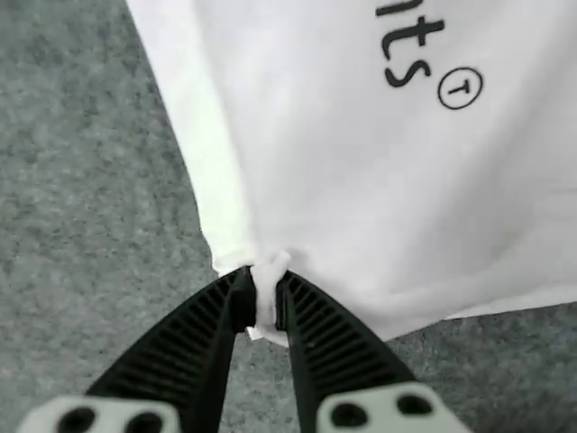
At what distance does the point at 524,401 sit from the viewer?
0.16 metres

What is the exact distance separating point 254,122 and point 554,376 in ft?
0.49

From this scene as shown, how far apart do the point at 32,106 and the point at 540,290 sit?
176 millimetres

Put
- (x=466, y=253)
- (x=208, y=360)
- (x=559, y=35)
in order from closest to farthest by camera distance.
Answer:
(x=208, y=360)
(x=559, y=35)
(x=466, y=253)

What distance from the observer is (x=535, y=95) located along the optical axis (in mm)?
118

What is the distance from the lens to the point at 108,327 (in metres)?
0.16

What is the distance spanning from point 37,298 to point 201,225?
0.07 meters

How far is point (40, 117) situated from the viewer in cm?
13.2

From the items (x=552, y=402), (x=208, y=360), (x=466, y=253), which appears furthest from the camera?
(x=552, y=402)

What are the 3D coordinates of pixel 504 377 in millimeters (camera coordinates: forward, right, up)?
(159, 88, -64)

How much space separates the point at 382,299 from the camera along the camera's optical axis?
137 millimetres

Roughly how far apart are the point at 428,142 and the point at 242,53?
6.1 cm

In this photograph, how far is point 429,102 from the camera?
0.397 feet

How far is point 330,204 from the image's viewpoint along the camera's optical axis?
0.430 feet

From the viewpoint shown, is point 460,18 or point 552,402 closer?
point 460,18

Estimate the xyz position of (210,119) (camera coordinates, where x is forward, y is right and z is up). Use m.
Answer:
(0.124, -0.020, 0.028)

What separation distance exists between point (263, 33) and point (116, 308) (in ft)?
0.36

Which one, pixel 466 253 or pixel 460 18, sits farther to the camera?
pixel 466 253

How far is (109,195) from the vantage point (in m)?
0.14

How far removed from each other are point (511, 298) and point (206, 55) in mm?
127

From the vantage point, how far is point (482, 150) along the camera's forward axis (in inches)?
4.83

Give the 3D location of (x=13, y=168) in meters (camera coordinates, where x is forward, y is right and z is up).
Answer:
(0.138, -0.088, 0.014)
